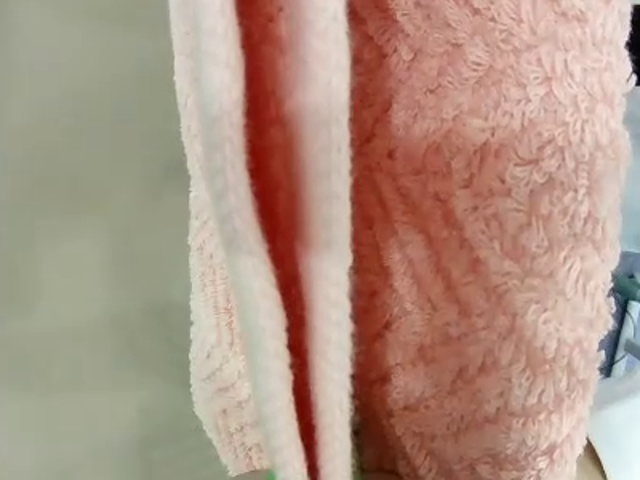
(1) Compared with the surface at column 202, row 460, is the surface at column 116, row 156 closer to the camera?
[a] No
[b] Yes
Solution: b
(2) Compared with the surface at column 104, row 8, is the surface at column 156, row 365 closer to the camera?
[a] No
[b] Yes
Solution: a
(3) Compared with the surface at column 95, row 12, is the surface at column 116, row 445 closer to the camera?
[a] Yes
[b] No
Solution: b
(4) How far away from the viewer does the surface at column 138, row 136 sit?
[a] 50.3cm
[b] 25.4cm
Solution: a
(5) Kindly provide the distance between the surface at column 202, row 460 and the surface at column 95, row 12.
[a] 47.7cm
[b] 22.2cm
Solution: a
